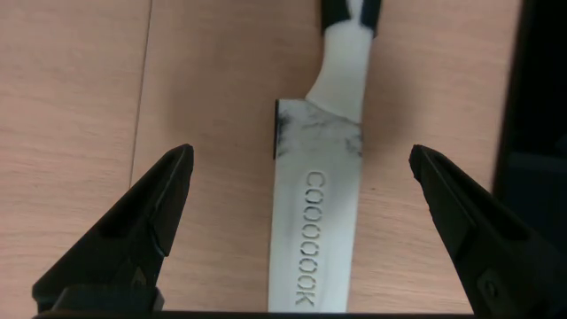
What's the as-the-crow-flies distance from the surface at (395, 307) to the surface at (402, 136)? 9.7 cm.
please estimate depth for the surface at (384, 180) 16.1 cm.
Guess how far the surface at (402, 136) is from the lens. 16.2 cm.
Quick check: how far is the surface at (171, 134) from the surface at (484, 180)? 17.9 cm.
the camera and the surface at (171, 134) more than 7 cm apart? Yes.
